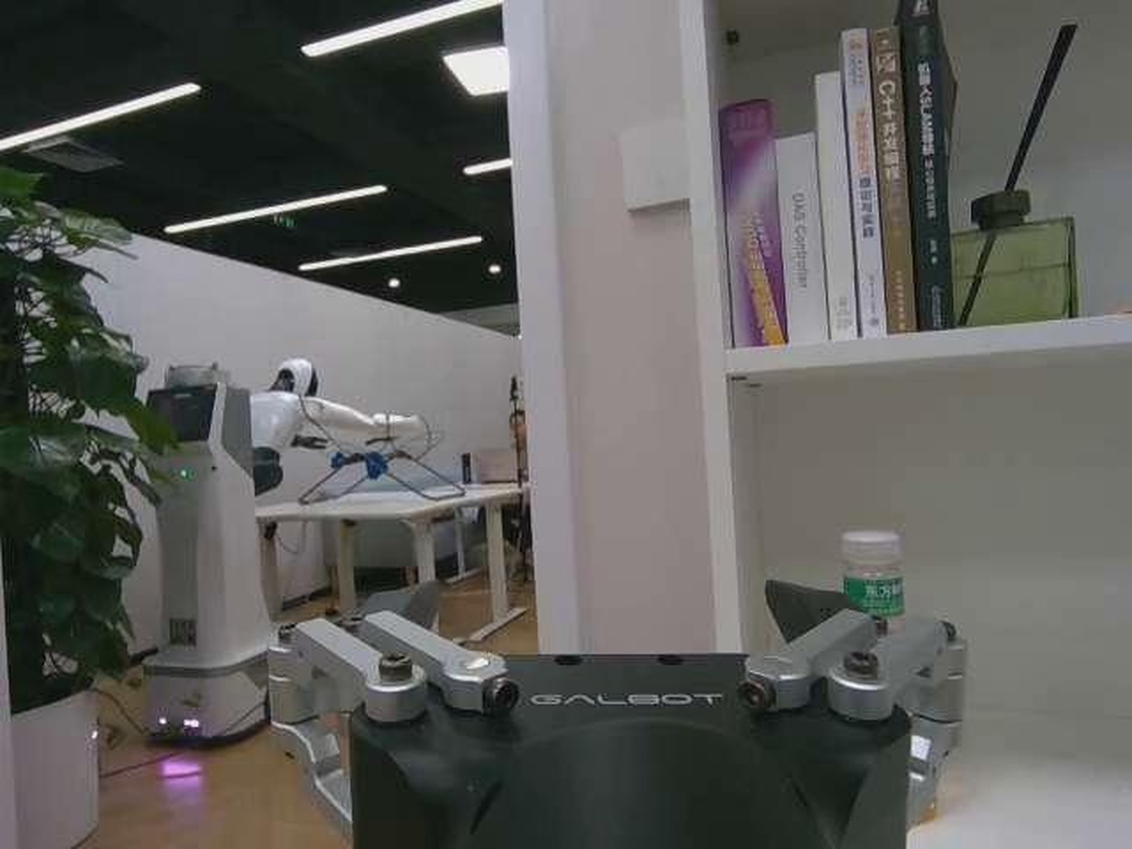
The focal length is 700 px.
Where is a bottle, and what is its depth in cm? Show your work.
Pixel: (871, 552)
Edge pixels: (844, 582), (900, 579)
Span in pixels = sqrt((900 - 844)**2 + (582 - 579)**2) = 56 px
Real span ~ 3.8 cm
Depth = focal length * real span / span in pixels = 700 * 3.8 / 56 = 47.5 cm
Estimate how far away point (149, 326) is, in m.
3.641
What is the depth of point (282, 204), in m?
6.729
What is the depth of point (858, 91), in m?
0.519
